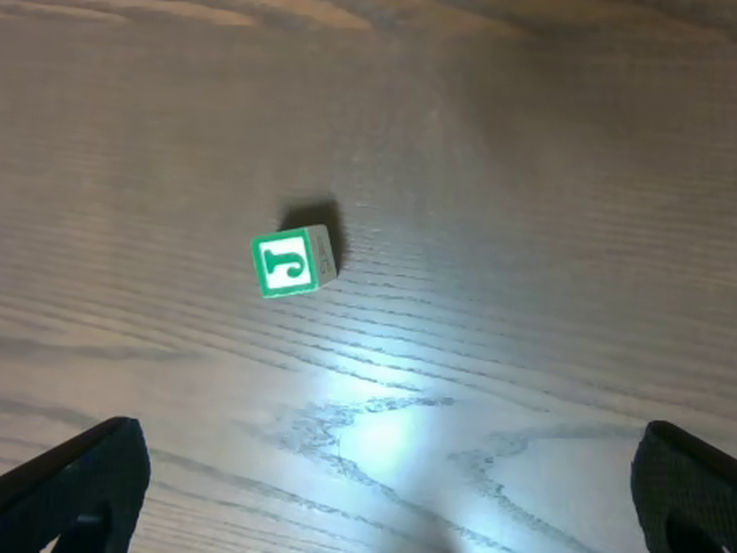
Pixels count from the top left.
1. Can you estimate how wide the green block actually is?
38 mm
2. What is the depth value of the green block?
246 mm
